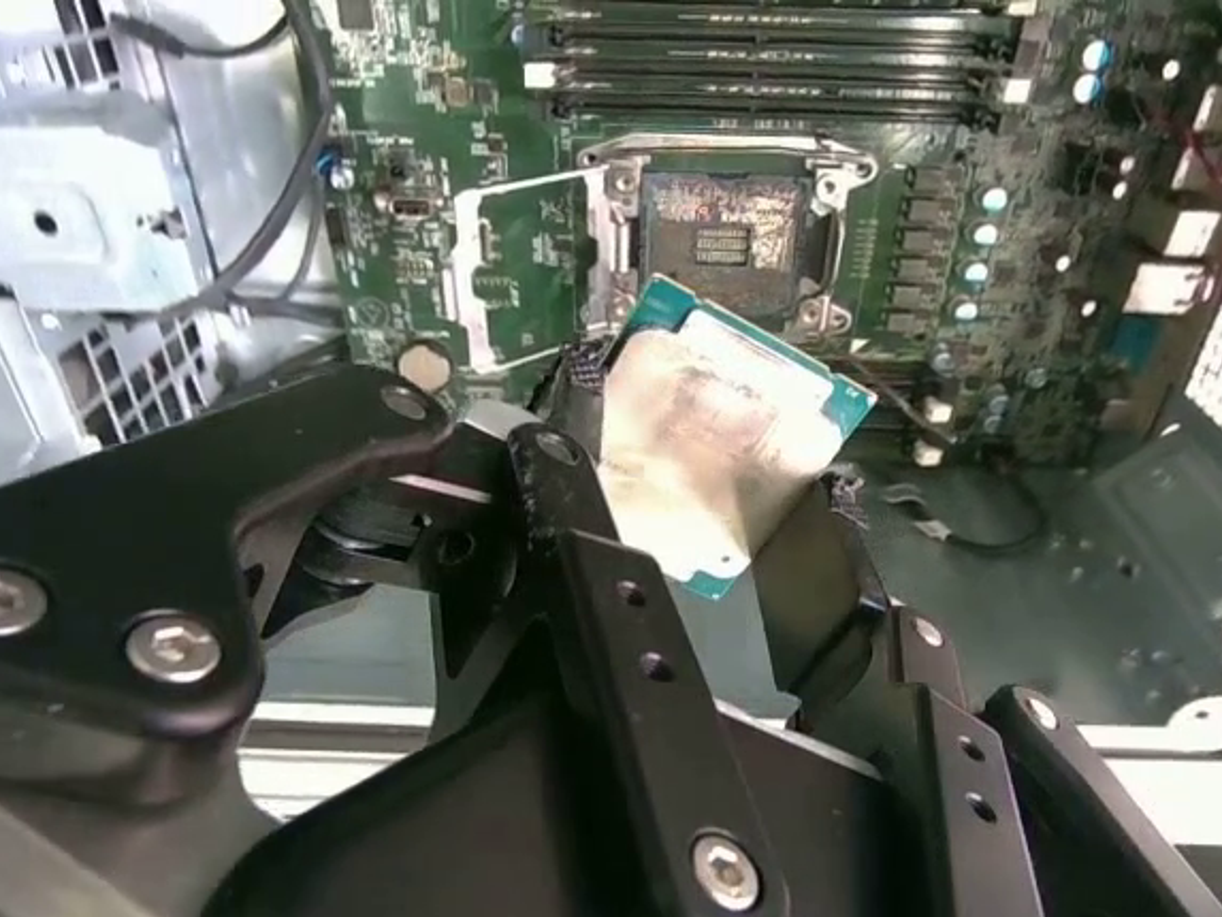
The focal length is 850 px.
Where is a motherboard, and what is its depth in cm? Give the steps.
Position in the image: (954, 197)
Edge pixels: (329, 232), (1216, 232)
Apparent span = 1216 − 329 = 887 px
True span ≈ 30.1 cm
Distance = focal length × true span / apparent span = 850 × 30.1 / 887 = 28.8 cm
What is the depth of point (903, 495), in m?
0.339
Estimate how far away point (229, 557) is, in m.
0.070
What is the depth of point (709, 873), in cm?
6.1
